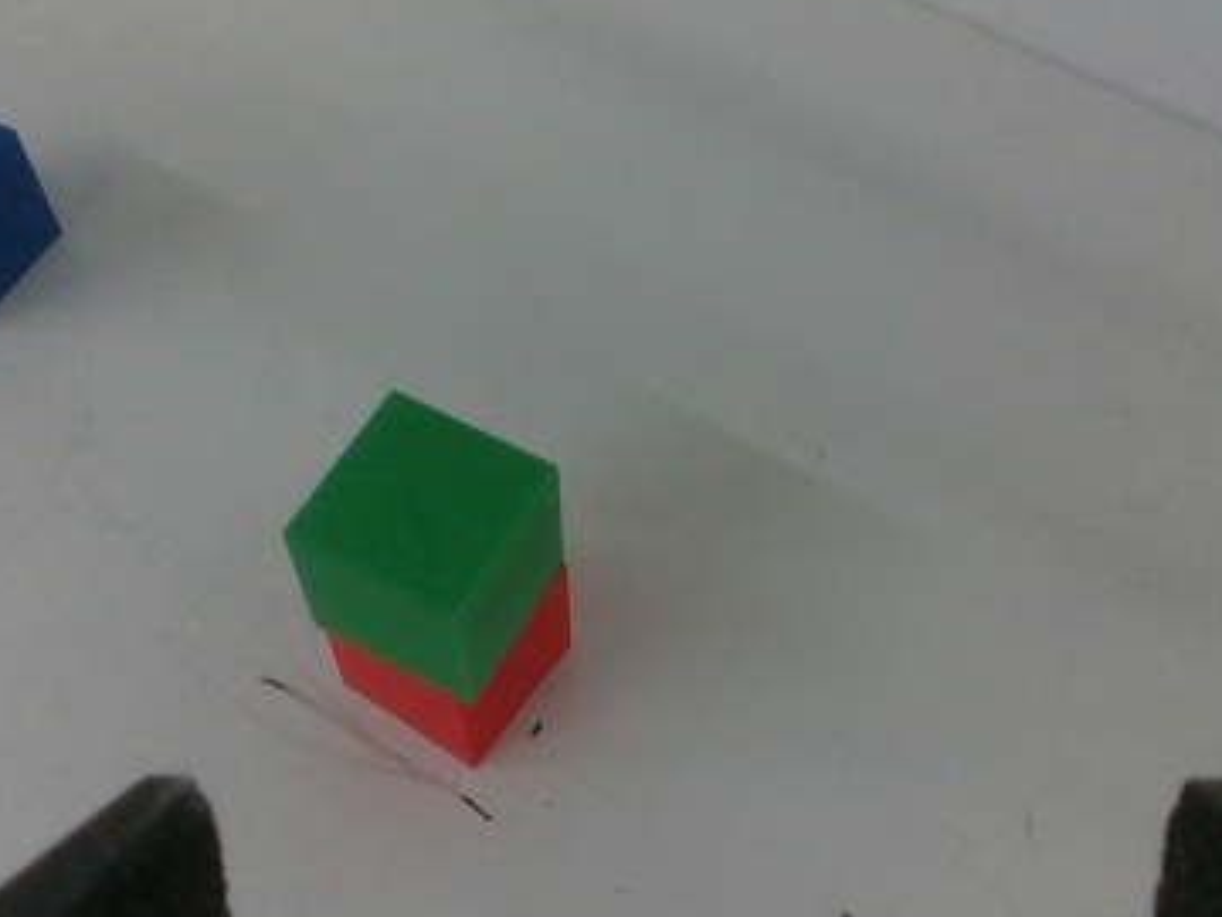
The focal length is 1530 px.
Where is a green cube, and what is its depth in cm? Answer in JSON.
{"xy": [422, 538], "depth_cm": 37.9}
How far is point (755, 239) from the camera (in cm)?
57.2
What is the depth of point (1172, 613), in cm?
48.0
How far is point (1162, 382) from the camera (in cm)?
53.2
